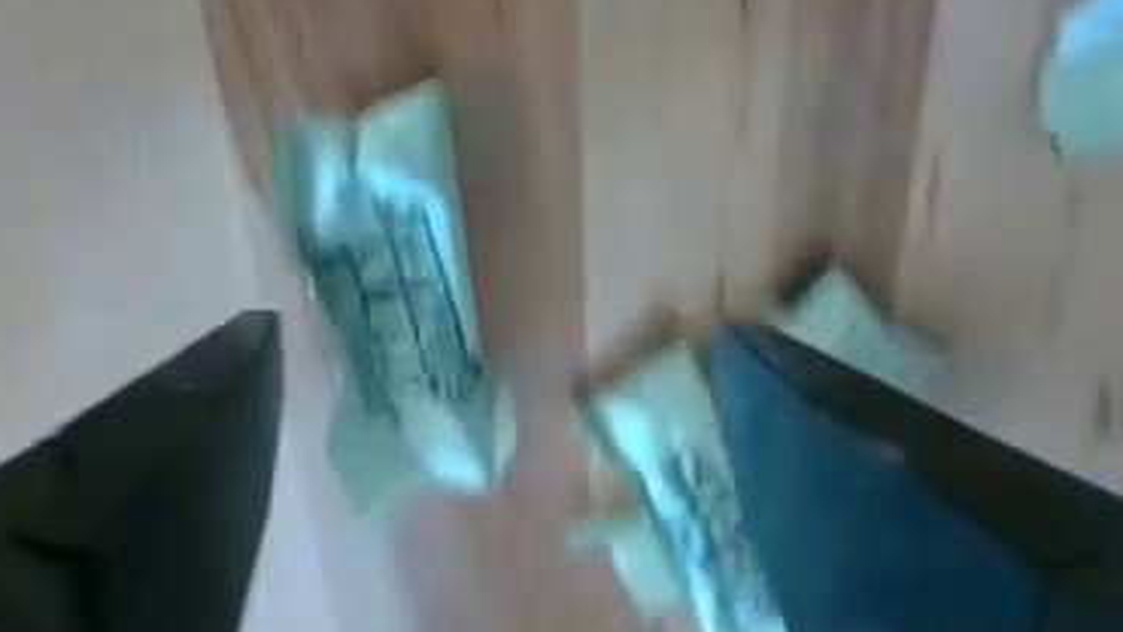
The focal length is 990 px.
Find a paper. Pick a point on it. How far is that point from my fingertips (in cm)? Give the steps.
Where the fingertips would meet: at (516, 373), depth ≈ 11.0 cm
Paper: at (368, 180), depth ≈ 11.7 cm
Forward = object depth - fingertip depth = 11.7 - 11.0 = 0.7 cm
Right of the fingertips ≈ -1.7 cm
Down from the fingertips ≈ -2.1 cm
Distance = √(forward² + right² + down²) = √(0.7² + (-1.7)² + (-2.1)²) = 2.8 cm
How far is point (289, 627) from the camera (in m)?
0.17
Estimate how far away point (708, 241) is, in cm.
13.4
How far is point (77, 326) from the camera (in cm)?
13.6
